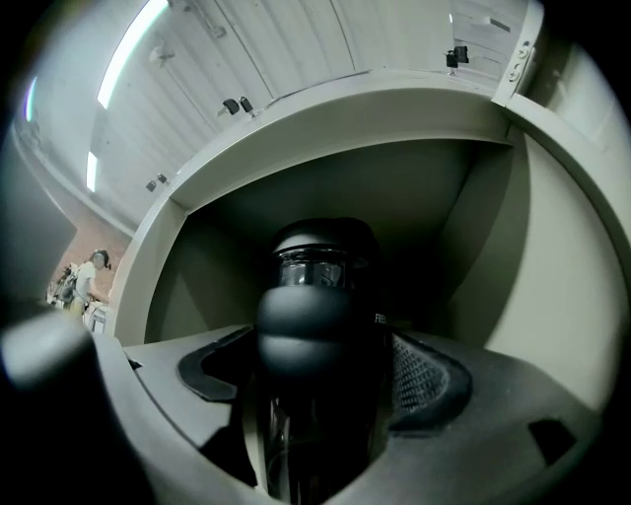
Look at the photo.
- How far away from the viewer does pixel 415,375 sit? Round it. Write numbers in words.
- Six centimetres
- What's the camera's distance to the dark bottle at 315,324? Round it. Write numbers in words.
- Eight centimetres
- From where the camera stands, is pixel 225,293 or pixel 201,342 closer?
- Pixel 201,342
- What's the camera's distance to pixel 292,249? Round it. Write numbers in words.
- Ten centimetres
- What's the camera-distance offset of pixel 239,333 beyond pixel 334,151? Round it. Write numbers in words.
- Two centimetres
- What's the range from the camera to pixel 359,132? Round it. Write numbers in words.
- Six centimetres
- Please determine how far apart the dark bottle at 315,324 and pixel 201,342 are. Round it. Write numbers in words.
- Seven centimetres
